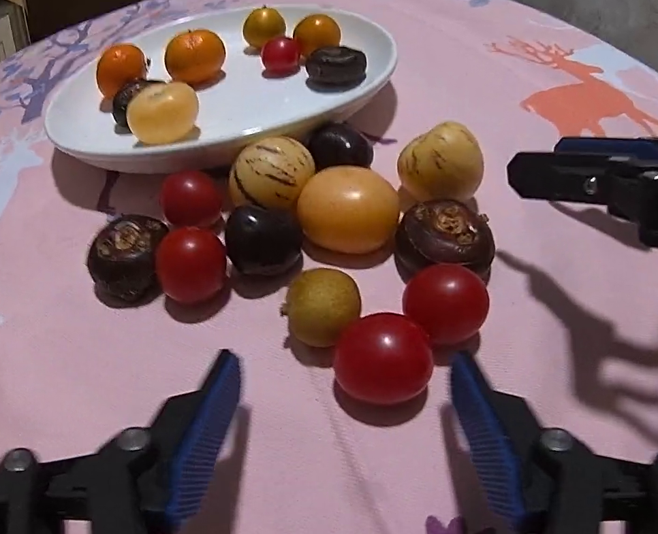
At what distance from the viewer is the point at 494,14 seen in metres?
0.417

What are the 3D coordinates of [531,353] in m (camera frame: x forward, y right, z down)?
(0.143, 0.076, 0.033)

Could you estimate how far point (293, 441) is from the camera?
0.128 meters

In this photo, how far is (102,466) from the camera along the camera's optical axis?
65mm

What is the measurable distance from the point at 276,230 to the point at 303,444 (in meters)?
0.082

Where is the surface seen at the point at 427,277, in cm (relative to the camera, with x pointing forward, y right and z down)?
(14.0, 3.4, 0.4)

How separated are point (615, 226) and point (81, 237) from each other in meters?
0.285

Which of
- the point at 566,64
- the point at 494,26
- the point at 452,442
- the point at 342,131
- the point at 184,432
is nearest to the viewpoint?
the point at 184,432

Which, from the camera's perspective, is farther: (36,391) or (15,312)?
(15,312)

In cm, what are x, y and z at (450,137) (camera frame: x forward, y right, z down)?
(17.4, 5.4, -5.7)

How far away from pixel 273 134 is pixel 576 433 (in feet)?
0.590

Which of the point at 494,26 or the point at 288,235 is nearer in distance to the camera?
the point at 288,235

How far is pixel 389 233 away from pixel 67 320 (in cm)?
14.8

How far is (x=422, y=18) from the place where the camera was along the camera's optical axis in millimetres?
407

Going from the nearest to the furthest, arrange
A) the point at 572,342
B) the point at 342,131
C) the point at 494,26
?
1. the point at 572,342
2. the point at 342,131
3. the point at 494,26

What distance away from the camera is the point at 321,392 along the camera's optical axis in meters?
0.140

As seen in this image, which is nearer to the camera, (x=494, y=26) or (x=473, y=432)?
(x=473, y=432)

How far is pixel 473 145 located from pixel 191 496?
0.171 metres

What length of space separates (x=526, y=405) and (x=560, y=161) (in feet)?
0.306

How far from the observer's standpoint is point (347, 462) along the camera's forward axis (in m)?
0.122

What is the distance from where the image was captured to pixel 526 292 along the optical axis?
163 millimetres

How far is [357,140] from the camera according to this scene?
0.203 metres

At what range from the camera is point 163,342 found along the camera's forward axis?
155 millimetres
